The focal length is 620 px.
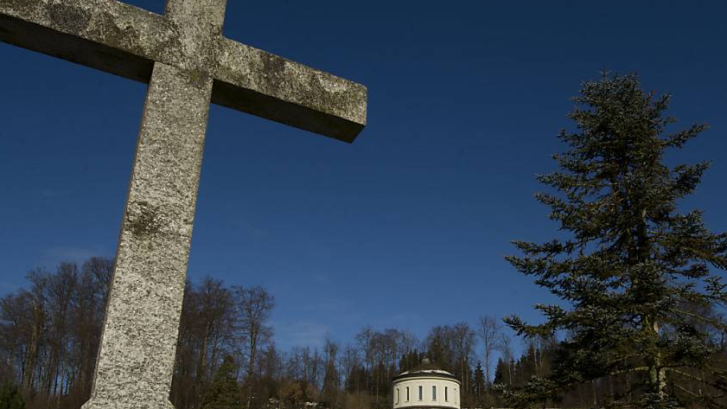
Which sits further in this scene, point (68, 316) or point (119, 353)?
point (68, 316)

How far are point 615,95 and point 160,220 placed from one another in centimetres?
1877

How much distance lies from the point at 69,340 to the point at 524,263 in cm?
3669

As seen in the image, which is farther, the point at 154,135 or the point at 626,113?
the point at 626,113

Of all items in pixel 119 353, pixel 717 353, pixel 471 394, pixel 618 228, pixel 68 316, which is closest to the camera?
pixel 119 353

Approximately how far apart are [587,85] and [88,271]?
124 ft

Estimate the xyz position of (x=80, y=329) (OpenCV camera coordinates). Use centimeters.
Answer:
(-1922, 846, 4188)

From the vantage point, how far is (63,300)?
144 feet

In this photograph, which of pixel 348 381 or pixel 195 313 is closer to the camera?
pixel 195 313

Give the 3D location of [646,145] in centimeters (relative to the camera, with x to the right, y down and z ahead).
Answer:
(821, -170, 1814)

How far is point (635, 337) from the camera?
14894 millimetres

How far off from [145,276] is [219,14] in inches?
59.6

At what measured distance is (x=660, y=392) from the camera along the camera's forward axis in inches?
580

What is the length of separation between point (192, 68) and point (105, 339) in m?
1.43

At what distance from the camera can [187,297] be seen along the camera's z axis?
154 ft

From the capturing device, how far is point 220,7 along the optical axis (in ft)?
11.1

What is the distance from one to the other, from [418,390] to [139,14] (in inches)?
2139

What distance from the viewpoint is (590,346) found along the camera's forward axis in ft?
51.5

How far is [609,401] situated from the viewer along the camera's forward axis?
50.2ft

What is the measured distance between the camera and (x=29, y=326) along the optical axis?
42.4 meters

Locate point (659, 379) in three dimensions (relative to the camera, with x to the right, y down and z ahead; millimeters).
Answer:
(7180, 4245, 15087)

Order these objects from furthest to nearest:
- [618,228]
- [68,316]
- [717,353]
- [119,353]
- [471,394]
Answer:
[471,394] > [68,316] > [618,228] > [717,353] > [119,353]

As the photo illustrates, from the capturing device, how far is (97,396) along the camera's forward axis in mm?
2451
